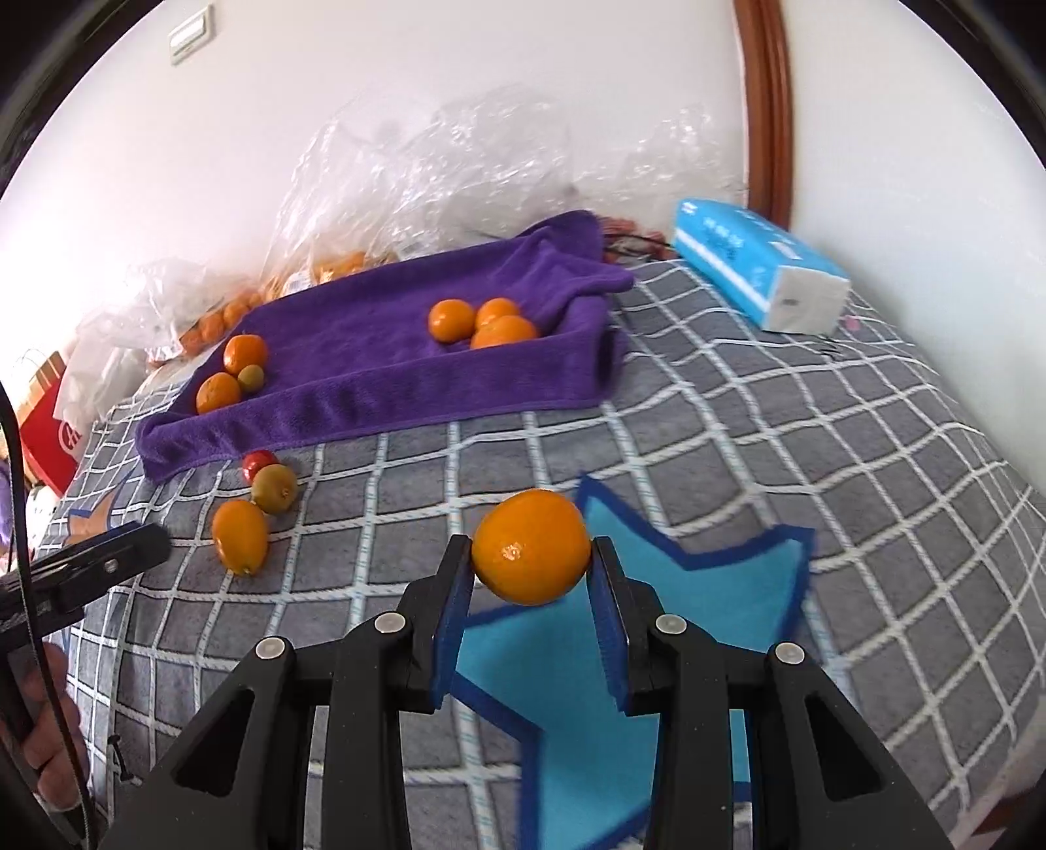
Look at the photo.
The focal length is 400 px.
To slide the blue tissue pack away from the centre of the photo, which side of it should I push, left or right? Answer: Left
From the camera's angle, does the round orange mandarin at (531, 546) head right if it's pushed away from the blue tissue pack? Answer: No
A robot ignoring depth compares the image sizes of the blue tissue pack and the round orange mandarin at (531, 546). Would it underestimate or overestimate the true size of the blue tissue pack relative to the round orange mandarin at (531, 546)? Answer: Underestimate
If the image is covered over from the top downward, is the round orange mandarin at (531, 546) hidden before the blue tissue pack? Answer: No
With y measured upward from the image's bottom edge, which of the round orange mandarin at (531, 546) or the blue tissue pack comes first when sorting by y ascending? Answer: The round orange mandarin
